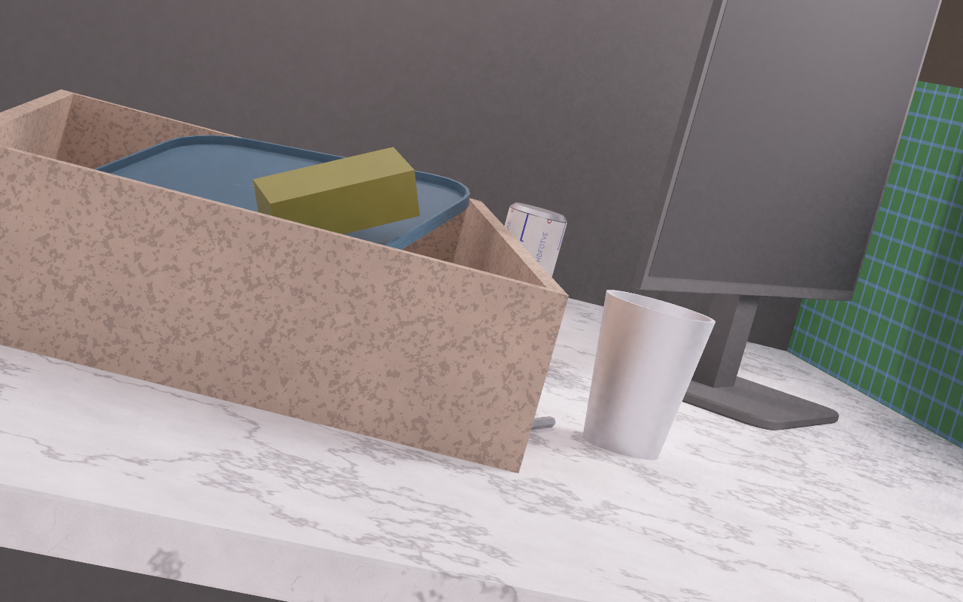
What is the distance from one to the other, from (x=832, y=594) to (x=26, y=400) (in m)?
0.485

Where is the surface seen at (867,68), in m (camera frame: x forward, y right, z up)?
(1.925, 0.378, 0.228)

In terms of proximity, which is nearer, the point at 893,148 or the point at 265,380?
the point at 265,380

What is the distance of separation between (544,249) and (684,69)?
2.208ft

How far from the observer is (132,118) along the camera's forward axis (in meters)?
1.792

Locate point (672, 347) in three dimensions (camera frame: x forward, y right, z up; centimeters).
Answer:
(141.8, 13.8, -3.3)

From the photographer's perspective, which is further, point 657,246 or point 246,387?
point 657,246

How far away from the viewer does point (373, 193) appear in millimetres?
1467

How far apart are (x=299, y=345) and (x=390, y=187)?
0.256 meters

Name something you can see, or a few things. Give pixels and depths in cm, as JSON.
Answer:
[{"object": "block", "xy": [343, 193], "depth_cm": 145.8}, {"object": "monitor", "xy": [780, 173], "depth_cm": 180.3}]

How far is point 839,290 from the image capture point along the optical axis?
206.2cm

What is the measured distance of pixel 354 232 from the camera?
151.7cm

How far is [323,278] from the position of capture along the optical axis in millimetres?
1240

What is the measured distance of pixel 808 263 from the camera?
6.391 ft

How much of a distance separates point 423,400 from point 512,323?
76 millimetres

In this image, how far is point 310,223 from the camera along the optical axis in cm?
145.9

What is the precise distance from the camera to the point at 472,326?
125.3 cm

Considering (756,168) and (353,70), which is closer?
(756,168)
